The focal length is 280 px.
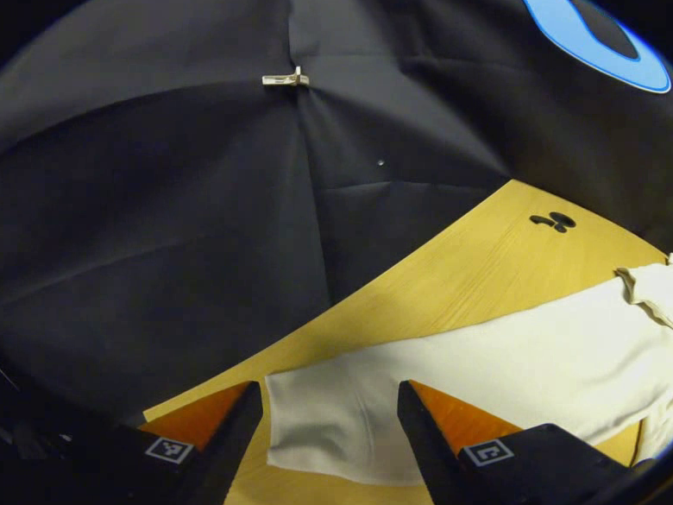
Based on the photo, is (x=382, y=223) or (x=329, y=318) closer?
(x=329, y=318)

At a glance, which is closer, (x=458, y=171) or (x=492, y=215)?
(x=492, y=215)

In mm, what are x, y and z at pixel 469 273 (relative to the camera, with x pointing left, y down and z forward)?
(-150, 25, 284)

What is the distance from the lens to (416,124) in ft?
1.66

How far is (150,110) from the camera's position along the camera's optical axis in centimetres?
32.4

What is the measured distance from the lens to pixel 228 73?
0.37 m

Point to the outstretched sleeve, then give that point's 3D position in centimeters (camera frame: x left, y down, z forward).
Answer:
(473,372), at (-11.1, 10.8, 18.3)

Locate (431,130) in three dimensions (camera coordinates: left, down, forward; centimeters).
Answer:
(-19.9, -29.2, 50.5)

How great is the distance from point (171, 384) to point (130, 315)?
219mm

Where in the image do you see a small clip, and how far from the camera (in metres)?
(286, 79), 0.435 metres

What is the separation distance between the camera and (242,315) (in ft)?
1.81

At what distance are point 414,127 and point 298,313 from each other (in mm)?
542

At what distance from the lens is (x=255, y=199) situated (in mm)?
505

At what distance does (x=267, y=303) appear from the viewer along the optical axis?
578mm

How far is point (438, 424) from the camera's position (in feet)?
0.31

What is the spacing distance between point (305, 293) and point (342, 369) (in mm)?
430

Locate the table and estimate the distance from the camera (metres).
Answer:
[473,268], 0.290 metres

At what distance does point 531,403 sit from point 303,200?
1.742 feet

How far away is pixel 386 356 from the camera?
0.21m

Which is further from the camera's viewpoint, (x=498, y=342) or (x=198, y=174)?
(x=198, y=174)
